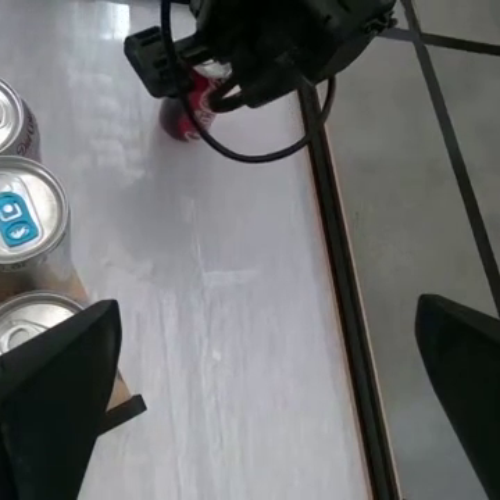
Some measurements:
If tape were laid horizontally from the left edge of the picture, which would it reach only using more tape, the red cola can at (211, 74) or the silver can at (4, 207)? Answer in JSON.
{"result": "the red cola can"}
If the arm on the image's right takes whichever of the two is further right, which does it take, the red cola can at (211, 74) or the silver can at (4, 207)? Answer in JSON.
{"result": "the red cola can"}
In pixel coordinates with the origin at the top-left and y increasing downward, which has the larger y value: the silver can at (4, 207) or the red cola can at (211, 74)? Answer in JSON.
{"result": "the silver can"}
